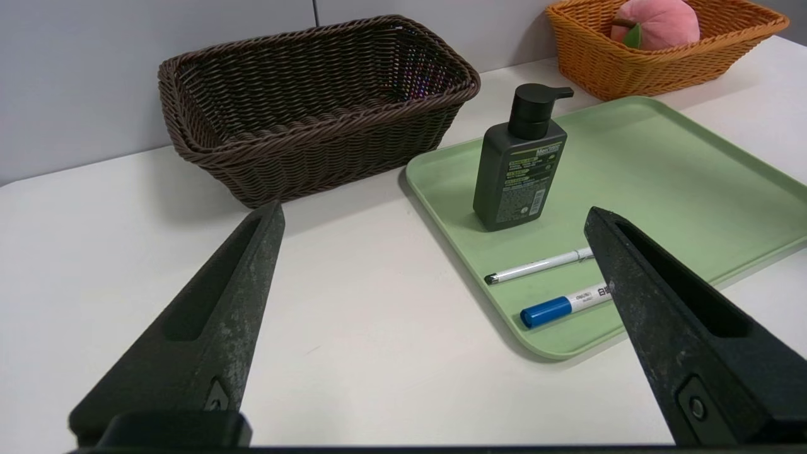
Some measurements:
> The blue cap at pixel (x=547, y=311) won't move. To reach it, does the dark pump bottle go up or down in the image?
down
> Is the dark pump bottle too wide to be grasped by fingers that can open only to 3.6 inches? Write 1 for yes and 0 for no.
0
> Does the blue cap at pixel (x=547, y=311) need to be pushed right or left to be horizontally centred in the photo?
left
